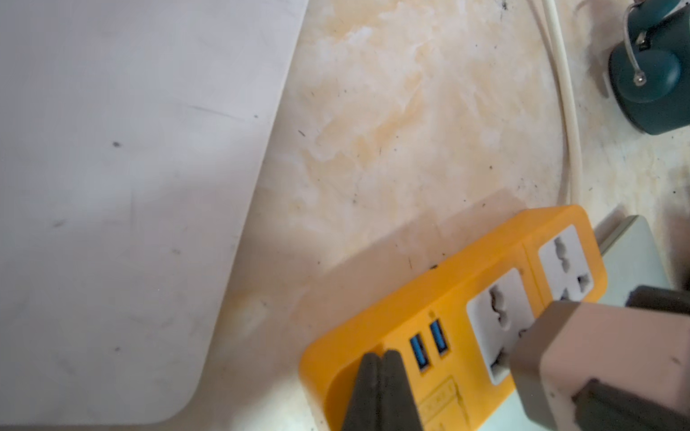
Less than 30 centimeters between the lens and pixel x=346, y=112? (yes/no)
yes
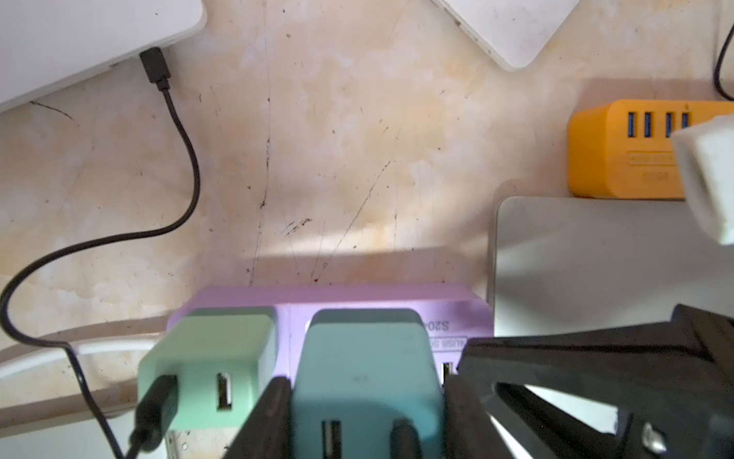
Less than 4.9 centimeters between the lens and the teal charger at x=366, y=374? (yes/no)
no
